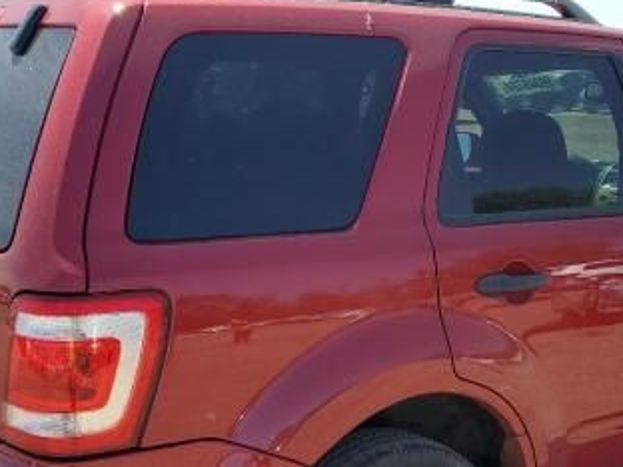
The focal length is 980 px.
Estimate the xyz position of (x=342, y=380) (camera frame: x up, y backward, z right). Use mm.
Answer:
(-343, -2277, 72)

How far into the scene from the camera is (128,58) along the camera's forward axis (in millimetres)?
2178

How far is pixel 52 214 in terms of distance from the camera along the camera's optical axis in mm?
2061

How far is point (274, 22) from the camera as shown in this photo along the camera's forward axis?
2.41 meters

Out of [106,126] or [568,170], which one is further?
[568,170]

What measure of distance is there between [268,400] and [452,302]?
587 millimetres

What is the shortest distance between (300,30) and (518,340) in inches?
39.1

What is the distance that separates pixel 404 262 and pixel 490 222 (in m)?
0.36

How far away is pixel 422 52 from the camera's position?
8.62 feet

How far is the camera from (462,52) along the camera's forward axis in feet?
8.91

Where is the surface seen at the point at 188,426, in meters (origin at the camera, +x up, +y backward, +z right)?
(-0.41, -2.10, -0.26)

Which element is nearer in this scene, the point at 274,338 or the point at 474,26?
the point at 274,338

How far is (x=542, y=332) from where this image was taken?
269 cm

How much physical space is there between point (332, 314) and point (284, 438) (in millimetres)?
309

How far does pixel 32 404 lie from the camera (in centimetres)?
203

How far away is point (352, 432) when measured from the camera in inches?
95.3

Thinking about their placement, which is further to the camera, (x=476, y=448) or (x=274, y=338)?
(x=476, y=448)

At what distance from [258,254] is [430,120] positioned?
655mm

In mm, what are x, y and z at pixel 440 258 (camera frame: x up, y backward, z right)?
(-63, -2491, 328)

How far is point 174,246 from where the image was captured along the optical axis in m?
2.13

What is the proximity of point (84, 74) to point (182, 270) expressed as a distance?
1.52 ft
